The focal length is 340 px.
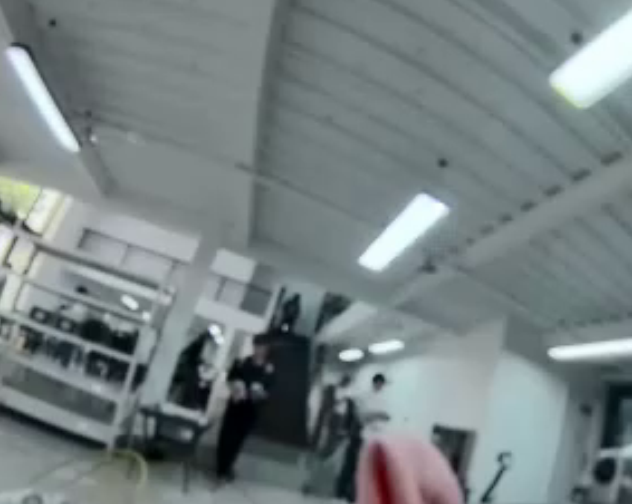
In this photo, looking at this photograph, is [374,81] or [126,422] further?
[126,422]

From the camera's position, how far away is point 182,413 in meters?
2.65

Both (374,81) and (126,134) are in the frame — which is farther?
(126,134)

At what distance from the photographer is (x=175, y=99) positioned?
8.435 ft

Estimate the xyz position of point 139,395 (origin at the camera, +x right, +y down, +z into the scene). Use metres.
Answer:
(-1.914, 1.373, 3.250)

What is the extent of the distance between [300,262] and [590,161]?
3.08m

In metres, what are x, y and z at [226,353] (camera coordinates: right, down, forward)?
(-1.136, 1.200, 4.094)

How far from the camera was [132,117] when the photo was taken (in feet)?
9.48

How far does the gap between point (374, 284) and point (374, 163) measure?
195.5cm

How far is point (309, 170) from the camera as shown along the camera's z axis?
285.4 centimetres

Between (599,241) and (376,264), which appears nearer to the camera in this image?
(599,241)

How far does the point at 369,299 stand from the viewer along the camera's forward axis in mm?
4085

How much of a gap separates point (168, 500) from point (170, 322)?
194.0 centimetres

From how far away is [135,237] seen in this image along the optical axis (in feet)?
14.19

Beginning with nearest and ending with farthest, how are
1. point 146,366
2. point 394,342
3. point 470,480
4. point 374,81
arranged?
point 374,81
point 470,480
point 146,366
point 394,342

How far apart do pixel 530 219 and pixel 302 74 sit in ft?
5.79

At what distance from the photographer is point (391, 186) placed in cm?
265.2

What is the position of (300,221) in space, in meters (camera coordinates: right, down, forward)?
(-0.157, -0.303, 3.555)

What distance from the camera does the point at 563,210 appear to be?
1903mm

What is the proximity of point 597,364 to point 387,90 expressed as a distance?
15.064ft

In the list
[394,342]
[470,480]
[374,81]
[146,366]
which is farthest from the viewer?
[394,342]

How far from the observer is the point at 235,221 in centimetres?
399.6

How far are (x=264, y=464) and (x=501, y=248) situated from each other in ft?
10.46
